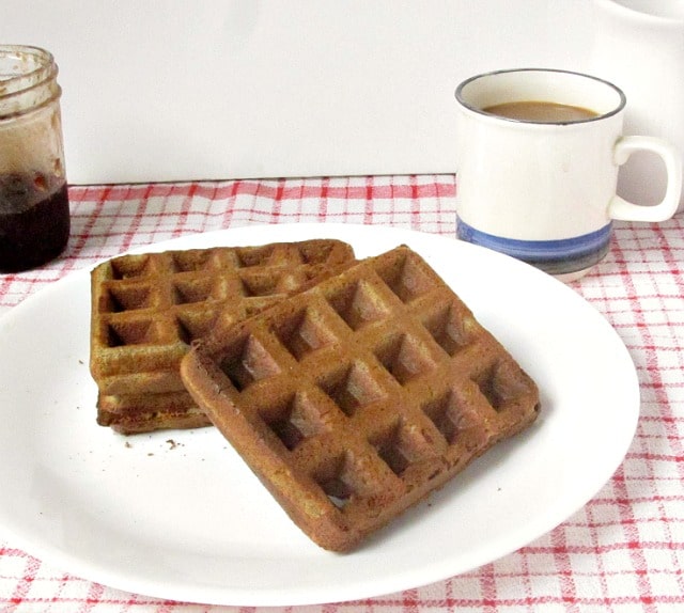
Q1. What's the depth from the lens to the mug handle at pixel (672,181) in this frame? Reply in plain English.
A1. Close to 0.708 m.

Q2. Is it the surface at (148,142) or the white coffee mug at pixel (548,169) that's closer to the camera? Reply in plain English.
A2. The white coffee mug at pixel (548,169), I think.

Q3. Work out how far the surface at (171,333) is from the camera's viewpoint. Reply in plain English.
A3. Its depth is about 0.629 m.

